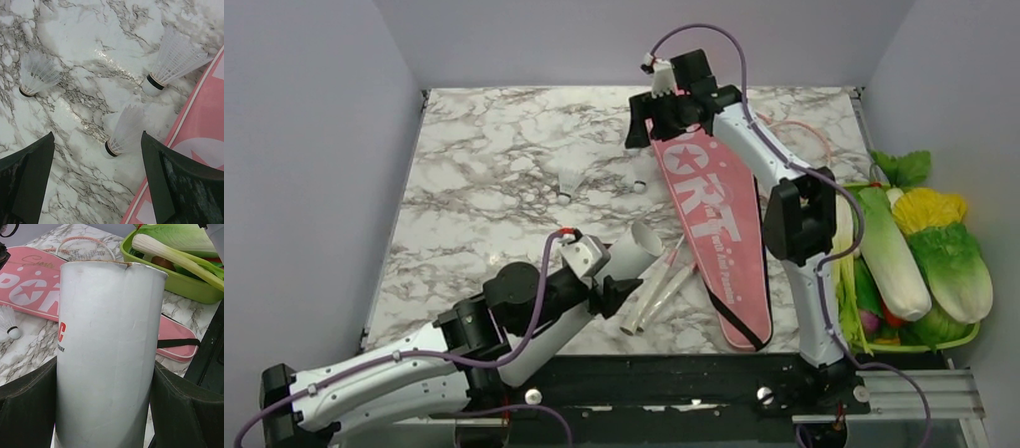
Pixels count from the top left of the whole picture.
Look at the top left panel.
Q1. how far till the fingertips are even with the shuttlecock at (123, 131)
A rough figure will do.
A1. About 67 mm

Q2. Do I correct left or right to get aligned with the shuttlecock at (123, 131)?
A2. Right

